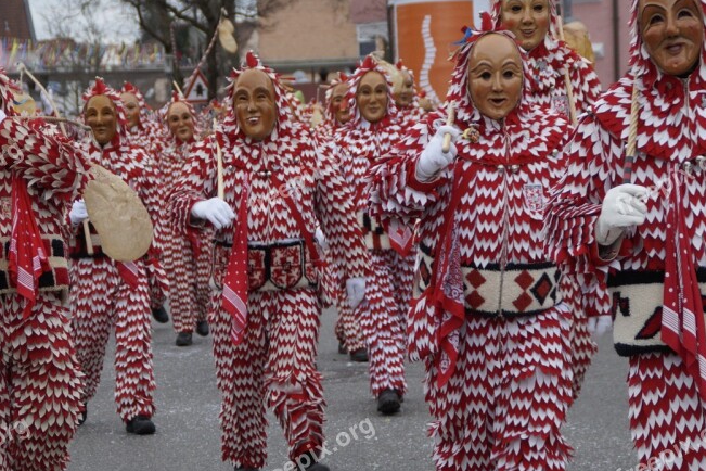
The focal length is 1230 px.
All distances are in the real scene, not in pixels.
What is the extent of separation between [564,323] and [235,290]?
1.71 metres

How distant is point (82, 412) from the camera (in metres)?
7.83

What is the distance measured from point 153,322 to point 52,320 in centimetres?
836

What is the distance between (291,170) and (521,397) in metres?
1.99

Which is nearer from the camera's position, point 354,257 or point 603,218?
point 603,218

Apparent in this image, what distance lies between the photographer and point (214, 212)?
5980mm

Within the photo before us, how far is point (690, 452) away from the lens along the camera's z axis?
3.73 metres

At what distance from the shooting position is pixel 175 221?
640 centimetres

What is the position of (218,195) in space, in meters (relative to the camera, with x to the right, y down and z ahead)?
(-0.68, -0.20, 6.20)

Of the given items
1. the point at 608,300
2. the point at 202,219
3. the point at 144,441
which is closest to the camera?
the point at 608,300

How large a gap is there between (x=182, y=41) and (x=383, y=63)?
33.7m

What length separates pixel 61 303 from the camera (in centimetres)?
549

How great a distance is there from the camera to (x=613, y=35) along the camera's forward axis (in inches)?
867

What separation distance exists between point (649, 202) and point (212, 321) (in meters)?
3.08

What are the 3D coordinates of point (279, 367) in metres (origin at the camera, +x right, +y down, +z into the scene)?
(-0.36, 0.65, 6.05)

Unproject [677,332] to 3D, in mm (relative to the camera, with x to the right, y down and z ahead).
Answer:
(983, 294, 3744)

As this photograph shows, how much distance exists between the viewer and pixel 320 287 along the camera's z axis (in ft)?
21.1

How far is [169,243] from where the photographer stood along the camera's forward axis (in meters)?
12.4

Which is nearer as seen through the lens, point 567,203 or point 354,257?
point 567,203

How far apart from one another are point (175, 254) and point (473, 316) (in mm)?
7653

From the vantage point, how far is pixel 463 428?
196 inches

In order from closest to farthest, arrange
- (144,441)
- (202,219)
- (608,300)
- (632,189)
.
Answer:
(632,189), (608,300), (202,219), (144,441)

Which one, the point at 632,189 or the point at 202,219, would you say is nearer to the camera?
the point at 632,189
